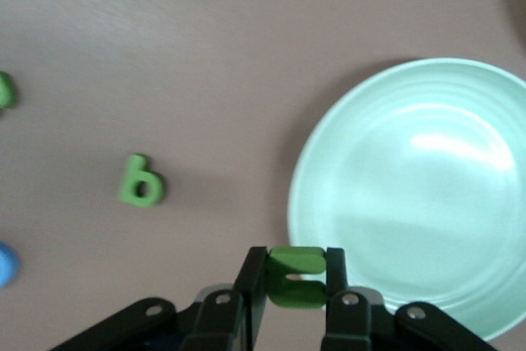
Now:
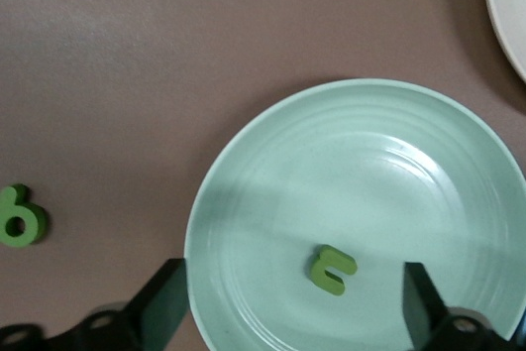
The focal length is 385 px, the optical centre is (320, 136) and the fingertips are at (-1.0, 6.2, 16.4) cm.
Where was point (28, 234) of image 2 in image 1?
[152, 196]
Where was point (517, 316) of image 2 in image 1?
out of view
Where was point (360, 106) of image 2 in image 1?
[432, 82]
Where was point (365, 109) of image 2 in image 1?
[436, 85]
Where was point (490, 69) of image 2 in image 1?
out of view
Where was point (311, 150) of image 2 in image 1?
[390, 121]
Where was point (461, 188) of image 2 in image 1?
[514, 152]
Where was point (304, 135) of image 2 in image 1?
[384, 108]
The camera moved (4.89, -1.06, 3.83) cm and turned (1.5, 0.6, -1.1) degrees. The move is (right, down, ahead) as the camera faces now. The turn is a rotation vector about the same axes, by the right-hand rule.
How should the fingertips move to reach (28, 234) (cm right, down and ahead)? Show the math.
Match in image 1: (152, 196)
Lens distortion: small
Corrected for the turn = (152, 196) rotated by (-1.5, -0.6, 1.1) degrees = (145, 203)
Disparity in x = 145 - 28 = 117 px
Pixels from centre = 145 - 320 = -175 px
Depth = (focal length · move right - pixels from centre · move ahead) / disparity = (385 · 4.89 - (-175) · 3.83) / 117 = (1882.65 - (-670.25)) / 117 = 2552.9 / 117 = 21.8 cm
Right of the camera ≈ -16.7 cm
Down from the camera ≈ 5.6 cm
From the fingertips = (right, down, depth) - fingertips = (-16.7, 5.6, 21.8) - (-1.0, 6.2, 16.4) = (-15.7, -0.6, 5.4) cm
Between the fingers? no
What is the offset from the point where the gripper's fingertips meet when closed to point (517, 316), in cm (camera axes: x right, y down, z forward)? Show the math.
Match in image 1: out of view, so can't triangulate
Depth ≈ 22.1 cm
Right of the camera ≈ 11.5 cm
Down from the camera ≈ 10.5 cm
From the fingertips = (right, down, depth) - fingertips = (11.5, 10.5, 22.1) - (-1.0, 6.2, 16.4) = (12.5, 4.3, 5.7) cm
Between the fingers? no
